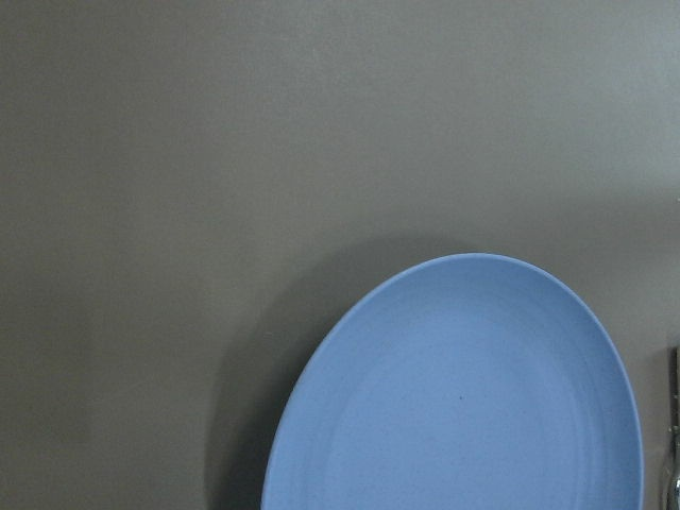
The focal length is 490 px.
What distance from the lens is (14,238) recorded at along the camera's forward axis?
0.184 meters

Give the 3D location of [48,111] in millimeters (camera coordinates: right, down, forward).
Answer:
(-115, -58, 194)

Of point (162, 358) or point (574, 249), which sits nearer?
point (162, 358)

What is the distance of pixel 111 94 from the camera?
204mm

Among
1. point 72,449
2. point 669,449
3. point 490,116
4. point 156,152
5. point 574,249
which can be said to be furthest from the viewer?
point 669,449

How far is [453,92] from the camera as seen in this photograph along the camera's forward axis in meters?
0.284

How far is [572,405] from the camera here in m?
0.291

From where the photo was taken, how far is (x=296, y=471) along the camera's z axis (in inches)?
8.22

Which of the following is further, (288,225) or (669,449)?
(669,449)

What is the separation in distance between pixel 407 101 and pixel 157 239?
151mm

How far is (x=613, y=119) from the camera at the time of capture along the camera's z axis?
34.6 cm

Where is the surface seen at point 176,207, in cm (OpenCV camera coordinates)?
(-7.0, -2.1, 21.1)

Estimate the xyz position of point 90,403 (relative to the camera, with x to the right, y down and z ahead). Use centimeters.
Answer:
(-9.6, 5.6, 19.0)

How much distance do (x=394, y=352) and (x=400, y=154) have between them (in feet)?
0.340

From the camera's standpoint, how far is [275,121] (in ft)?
0.770

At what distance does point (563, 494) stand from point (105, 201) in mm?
288

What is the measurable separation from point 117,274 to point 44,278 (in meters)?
0.026

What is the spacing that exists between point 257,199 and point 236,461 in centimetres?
11.5

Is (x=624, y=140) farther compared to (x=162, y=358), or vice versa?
(x=624, y=140)

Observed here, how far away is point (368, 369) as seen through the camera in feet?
0.769

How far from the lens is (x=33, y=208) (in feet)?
0.618

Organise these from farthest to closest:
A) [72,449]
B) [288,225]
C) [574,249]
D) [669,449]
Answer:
[669,449]
[574,249]
[288,225]
[72,449]

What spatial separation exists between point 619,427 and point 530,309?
94 millimetres
